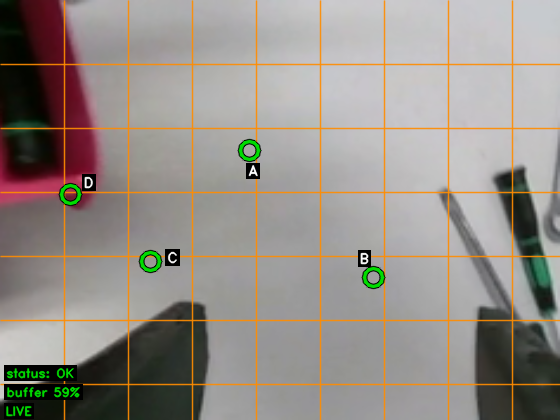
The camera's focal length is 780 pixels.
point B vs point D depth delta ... 7.2in
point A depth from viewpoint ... 17.1in
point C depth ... 15.9in
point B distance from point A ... 4.0in
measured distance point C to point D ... 5.6in
